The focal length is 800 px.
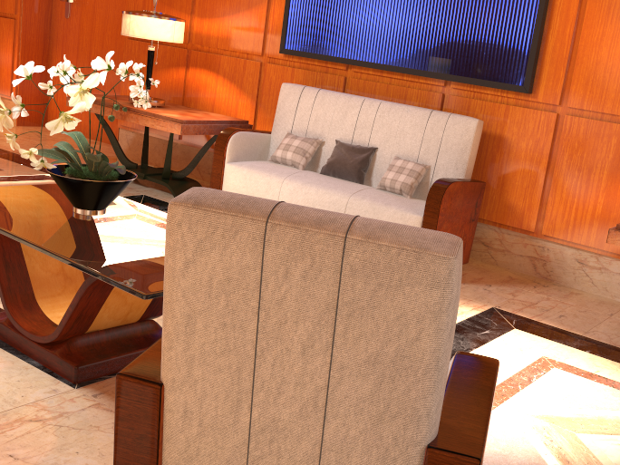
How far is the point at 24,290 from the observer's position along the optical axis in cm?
314

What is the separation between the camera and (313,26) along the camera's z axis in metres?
5.77

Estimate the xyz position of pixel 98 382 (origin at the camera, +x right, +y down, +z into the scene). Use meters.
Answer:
(-0.74, 0.52, 2.86)

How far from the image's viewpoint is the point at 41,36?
8201 mm

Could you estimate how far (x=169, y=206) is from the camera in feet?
4.85

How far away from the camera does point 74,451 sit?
2399mm

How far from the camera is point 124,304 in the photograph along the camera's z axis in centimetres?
296

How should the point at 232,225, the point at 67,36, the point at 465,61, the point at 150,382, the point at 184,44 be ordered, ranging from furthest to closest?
the point at 67,36 > the point at 184,44 > the point at 465,61 > the point at 150,382 > the point at 232,225

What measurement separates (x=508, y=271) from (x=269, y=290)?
12.7 feet

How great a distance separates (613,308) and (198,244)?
145 inches

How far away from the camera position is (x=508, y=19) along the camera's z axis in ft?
16.0

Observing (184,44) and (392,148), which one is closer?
(392,148)

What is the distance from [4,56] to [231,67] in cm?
304

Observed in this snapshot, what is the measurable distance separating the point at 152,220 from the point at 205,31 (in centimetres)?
367

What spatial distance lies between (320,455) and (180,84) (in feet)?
18.2

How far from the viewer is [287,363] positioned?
150cm

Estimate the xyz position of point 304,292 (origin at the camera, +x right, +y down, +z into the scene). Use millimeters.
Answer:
(-10, 107, 1441)

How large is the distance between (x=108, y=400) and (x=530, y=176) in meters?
3.15

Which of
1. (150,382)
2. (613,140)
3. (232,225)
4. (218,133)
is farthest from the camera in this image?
(218,133)

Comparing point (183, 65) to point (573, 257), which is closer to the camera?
point (573, 257)

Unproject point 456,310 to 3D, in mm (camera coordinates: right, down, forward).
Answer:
(259, 138, 1408)

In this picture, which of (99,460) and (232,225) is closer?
(232,225)

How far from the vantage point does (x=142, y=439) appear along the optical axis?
1649 mm
